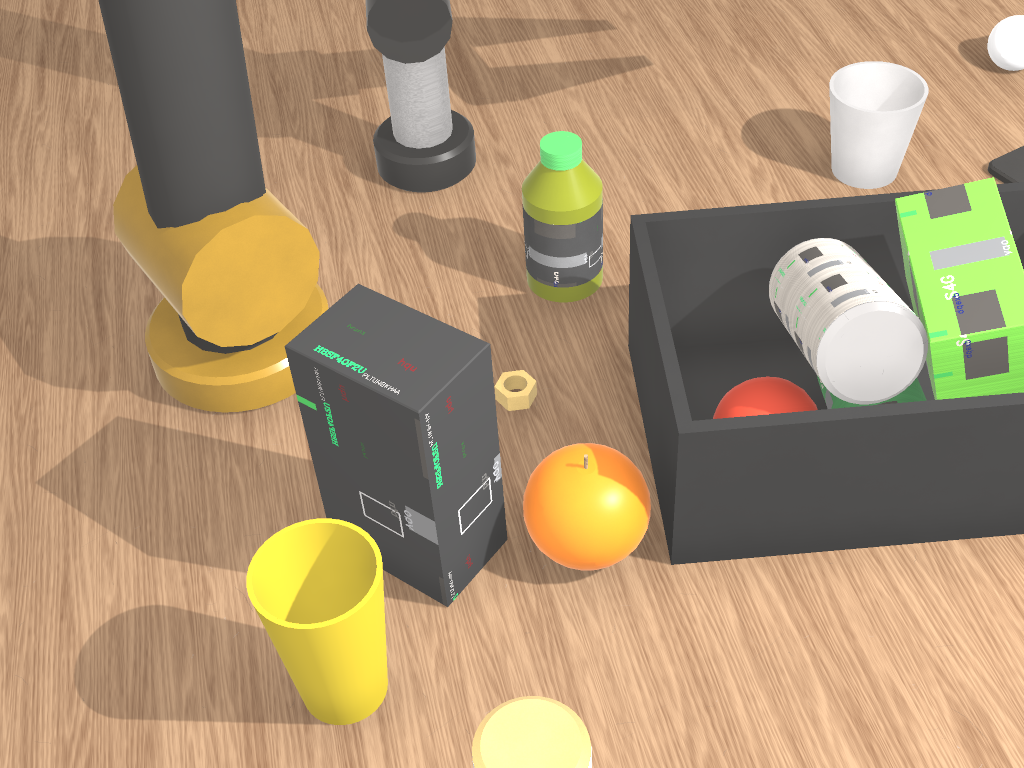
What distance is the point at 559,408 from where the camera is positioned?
893mm

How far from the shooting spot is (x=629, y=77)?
1193 millimetres

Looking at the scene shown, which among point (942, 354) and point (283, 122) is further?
point (283, 122)

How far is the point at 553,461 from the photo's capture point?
0.769m

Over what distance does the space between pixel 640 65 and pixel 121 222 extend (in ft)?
1.793

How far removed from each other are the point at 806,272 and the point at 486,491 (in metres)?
0.244

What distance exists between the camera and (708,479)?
0.738m

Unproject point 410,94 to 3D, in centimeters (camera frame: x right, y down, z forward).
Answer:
(-8.2, -23.4, 103.1)

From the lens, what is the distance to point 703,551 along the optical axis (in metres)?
0.785

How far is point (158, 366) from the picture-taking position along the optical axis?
901 mm

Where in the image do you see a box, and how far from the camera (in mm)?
(965, 288), 745 mm

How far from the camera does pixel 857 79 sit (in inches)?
41.24

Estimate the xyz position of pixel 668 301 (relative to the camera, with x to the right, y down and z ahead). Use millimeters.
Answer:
(110, -58, 895)

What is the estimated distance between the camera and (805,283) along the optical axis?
792 mm

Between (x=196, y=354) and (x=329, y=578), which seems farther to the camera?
(x=196, y=354)

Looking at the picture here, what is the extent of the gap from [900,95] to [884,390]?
1.278ft

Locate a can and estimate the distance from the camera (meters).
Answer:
[847,321], 0.733 meters

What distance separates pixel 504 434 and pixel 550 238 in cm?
15.4

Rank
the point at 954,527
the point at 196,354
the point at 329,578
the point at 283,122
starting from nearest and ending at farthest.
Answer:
the point at 329,578 → the point at 954,527 → the point at 196,354 → the point at 283,122
